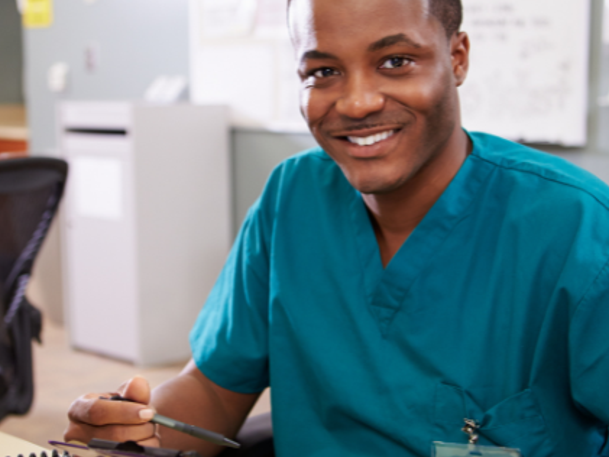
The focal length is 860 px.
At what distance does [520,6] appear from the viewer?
2.53 meters

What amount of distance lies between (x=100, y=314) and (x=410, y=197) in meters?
2.51

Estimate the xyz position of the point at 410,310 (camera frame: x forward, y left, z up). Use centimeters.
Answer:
(91, -11, -9)

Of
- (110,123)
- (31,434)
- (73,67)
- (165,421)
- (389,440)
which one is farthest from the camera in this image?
(73,67)

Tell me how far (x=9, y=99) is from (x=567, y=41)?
400 centimetres

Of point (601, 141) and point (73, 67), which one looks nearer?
point (601, 141)

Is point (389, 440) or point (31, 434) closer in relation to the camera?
point (389, 440)

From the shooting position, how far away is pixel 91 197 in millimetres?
3290

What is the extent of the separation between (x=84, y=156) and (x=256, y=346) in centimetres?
245

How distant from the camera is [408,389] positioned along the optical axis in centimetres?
87

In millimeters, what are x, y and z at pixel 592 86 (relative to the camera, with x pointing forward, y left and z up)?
(2454, -832, 412)

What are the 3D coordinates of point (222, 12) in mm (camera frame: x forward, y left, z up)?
(3375, 324, 851)

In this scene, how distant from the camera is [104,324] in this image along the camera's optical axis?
3.29 meters

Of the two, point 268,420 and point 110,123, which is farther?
point 110,123

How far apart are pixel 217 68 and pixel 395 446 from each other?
8.88 ft

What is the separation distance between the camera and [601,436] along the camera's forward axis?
0.89 m

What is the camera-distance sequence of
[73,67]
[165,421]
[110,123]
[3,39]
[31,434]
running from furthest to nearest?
[3,39] → [73,67] → [110,123] → [31,434] → [165,421]

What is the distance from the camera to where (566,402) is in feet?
2.79

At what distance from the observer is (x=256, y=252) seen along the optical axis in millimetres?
1056

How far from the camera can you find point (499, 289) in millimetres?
876

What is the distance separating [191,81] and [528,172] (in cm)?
276

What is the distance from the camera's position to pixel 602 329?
79 centimetres

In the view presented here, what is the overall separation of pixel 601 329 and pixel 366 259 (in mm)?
285
